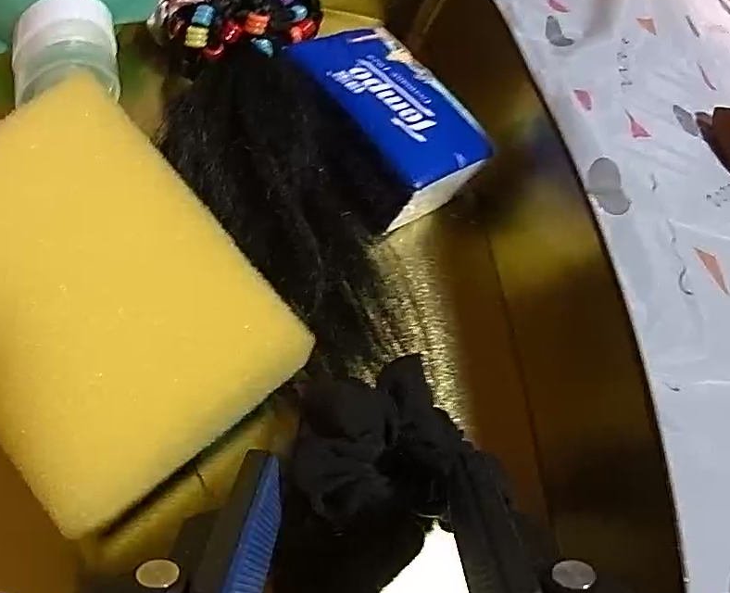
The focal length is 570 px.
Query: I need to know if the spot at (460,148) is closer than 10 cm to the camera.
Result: nope
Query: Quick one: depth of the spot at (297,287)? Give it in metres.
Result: About 0.153 m.
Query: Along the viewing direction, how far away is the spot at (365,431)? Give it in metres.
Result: That's 0.127 m.
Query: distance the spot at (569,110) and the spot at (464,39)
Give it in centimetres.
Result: About 8.3 cm apart.
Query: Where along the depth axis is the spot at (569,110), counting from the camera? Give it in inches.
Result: The camera is 11.1 in from the spot at (569,110).
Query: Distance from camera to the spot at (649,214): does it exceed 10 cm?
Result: yep
